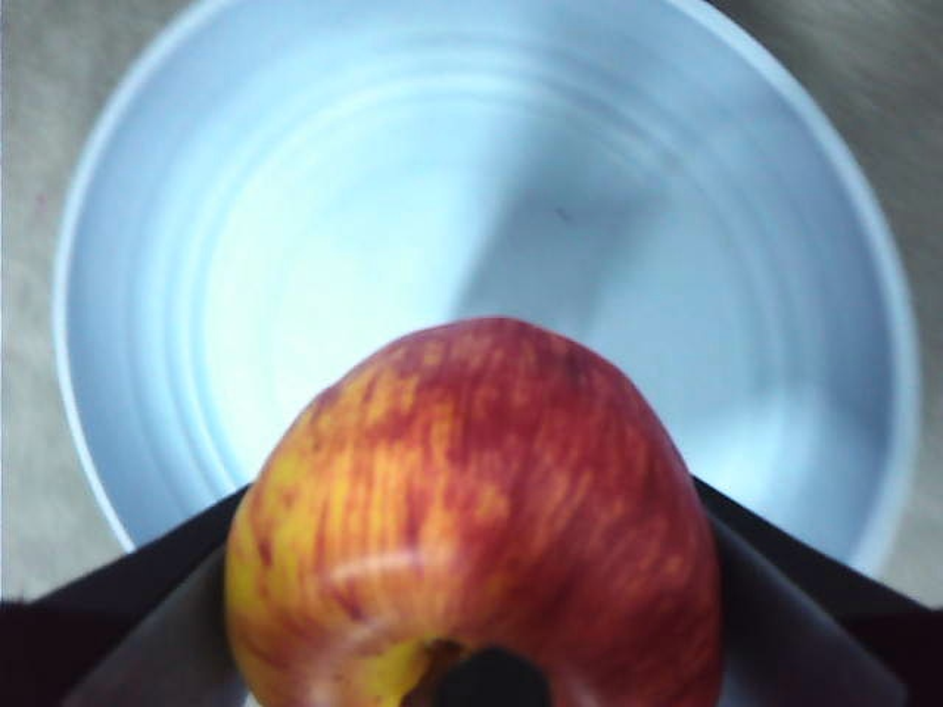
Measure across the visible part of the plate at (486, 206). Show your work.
Physical size ≈ 21.8 cm
Opposite edges: (56, 263), (907, 292)
Size in pixels = √((907 - 56)² + (292 - 263)²) = 851 px
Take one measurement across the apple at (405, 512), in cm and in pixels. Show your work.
Physical size ≈ 6.1 cm
Opposite edges: (237, 512), (702, 512)
Size in pixels = 702 - 237 = 465 px
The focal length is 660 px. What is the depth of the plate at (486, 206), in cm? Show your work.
Depth = focal length × physical size / size in pixels = 660 × 21.8 / 851 = 16.9 cm
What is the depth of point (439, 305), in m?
0.175
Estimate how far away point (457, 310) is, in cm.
17.5
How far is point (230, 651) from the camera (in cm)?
9.5
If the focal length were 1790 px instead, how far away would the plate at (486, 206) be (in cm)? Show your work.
Depth = focal length × physical size / size in pixels = 1790 × 21.8 / 851 = 45.9 cm
